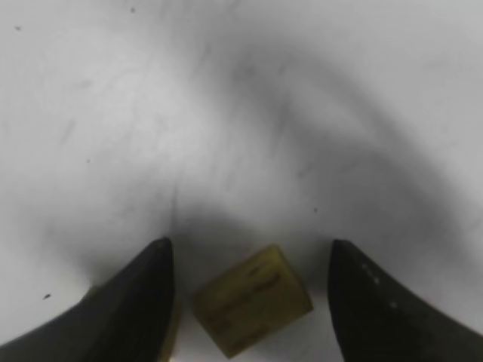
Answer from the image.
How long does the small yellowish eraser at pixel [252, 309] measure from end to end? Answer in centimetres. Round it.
3 cm

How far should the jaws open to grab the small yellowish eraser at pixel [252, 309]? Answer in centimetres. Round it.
2 cm

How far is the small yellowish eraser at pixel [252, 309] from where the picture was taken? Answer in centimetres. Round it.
12 cm

